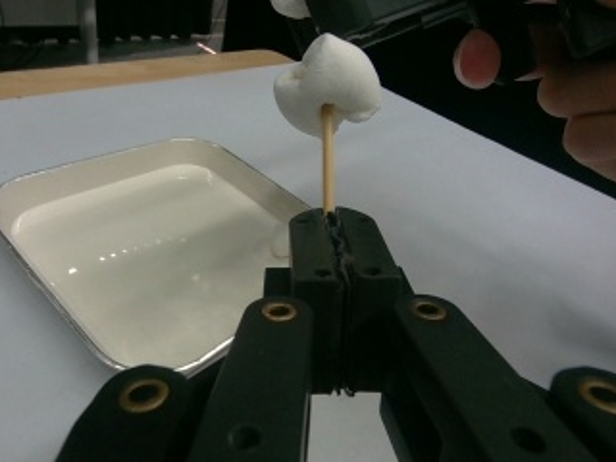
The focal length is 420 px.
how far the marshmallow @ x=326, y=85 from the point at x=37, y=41 211.0 cm
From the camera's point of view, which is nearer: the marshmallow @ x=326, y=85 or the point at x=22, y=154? the marshmallow @ x=326, y=85
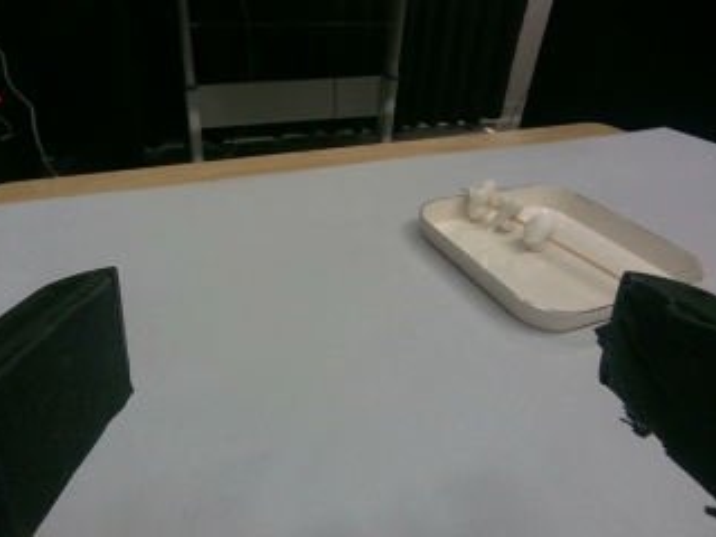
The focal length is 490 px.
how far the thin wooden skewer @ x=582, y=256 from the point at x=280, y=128 194.9 cm
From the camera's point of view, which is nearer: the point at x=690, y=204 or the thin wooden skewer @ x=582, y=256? the thin wooden skewer @ x=582, y=256
